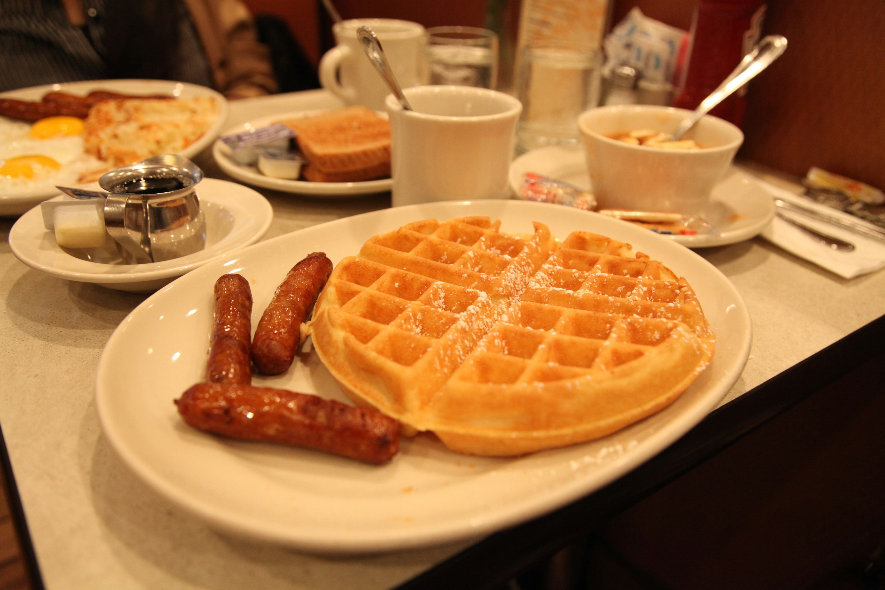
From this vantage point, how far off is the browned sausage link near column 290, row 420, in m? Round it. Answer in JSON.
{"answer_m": 0.26}
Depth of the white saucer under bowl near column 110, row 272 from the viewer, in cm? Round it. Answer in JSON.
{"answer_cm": 35}
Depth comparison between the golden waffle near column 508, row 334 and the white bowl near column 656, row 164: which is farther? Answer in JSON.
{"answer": "white bowl"}
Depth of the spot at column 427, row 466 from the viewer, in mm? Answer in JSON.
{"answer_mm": 265}
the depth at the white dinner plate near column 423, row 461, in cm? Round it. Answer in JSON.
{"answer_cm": 27}
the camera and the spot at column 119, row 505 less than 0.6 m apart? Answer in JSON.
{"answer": true}
